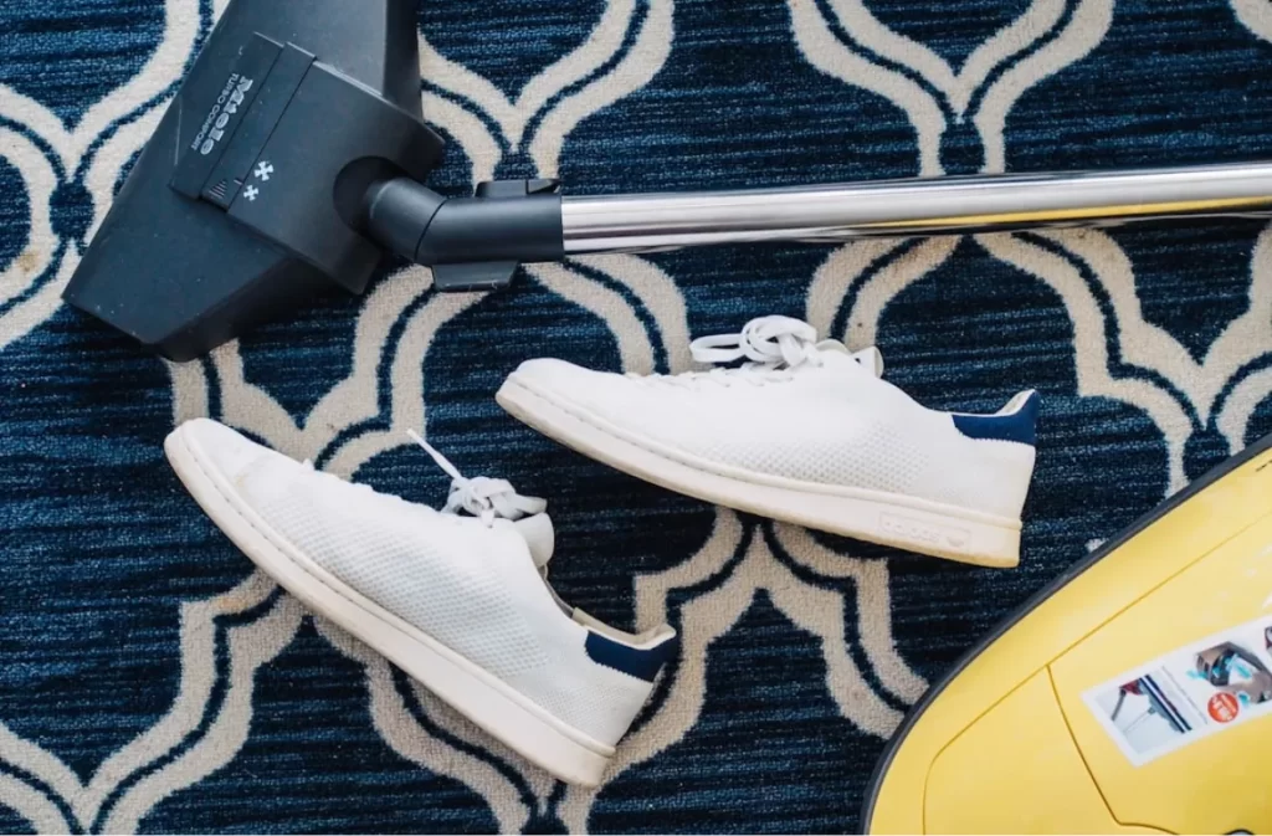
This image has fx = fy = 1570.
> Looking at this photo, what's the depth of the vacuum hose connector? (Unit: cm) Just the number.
82.5
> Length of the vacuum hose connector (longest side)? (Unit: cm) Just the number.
10.3
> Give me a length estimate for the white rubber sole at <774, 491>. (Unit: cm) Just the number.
28.7
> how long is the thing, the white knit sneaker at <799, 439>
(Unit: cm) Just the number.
28.4
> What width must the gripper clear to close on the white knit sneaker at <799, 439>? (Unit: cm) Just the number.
10.1
